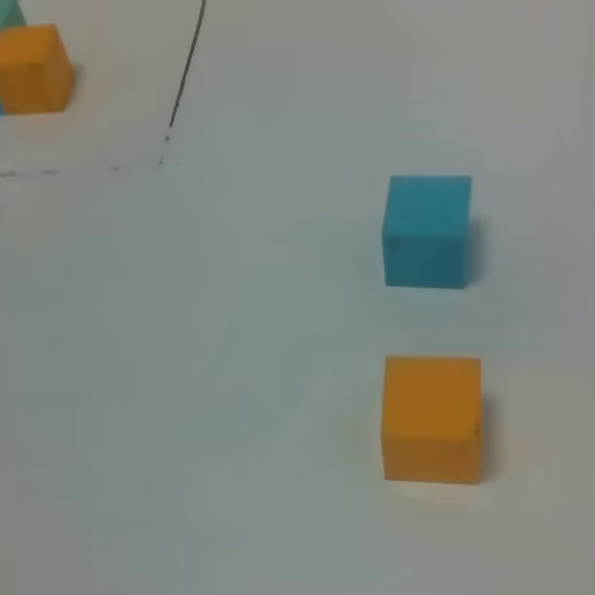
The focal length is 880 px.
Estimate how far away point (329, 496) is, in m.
0.374
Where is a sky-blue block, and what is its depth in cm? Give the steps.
Position in the image: (427, 222)
Endpoints: (424, 287), (427, 177)
Apparent size = sqrt((427 - 424)**2 + (287 - 177)**2) = 110 px
Physical size ~ 5.2 cm
Distance = focal length * physical size / apparent size = 880 * 5.2 / 110 = 41.6 cm
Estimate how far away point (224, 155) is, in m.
0.510
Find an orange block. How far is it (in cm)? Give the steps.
Position in the image: (430, 434)
Endpoints: (431, 358), (431, 481)
Apparent size = 481 - 358 = 123 px
Physical size ~ 5.1 cm
Distance = focal length * physical size / apparent size = 880 * 5.1 / 123 = 36.5 cm
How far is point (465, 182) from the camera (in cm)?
42.1
